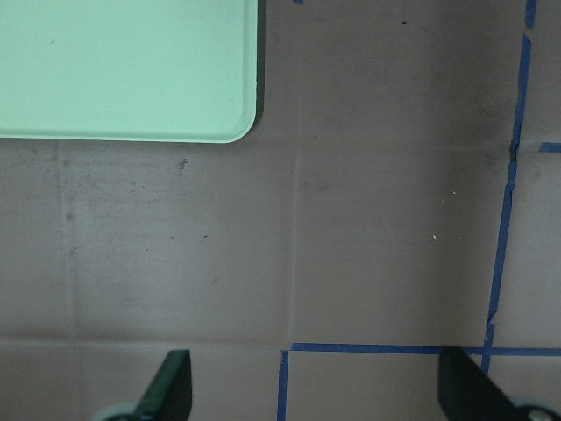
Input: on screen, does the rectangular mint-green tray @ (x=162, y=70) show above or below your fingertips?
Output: Above
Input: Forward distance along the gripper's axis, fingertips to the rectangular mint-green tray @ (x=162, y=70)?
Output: About 270 mm
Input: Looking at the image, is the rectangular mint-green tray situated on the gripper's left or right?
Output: Left
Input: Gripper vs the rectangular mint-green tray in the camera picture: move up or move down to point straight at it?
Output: Up
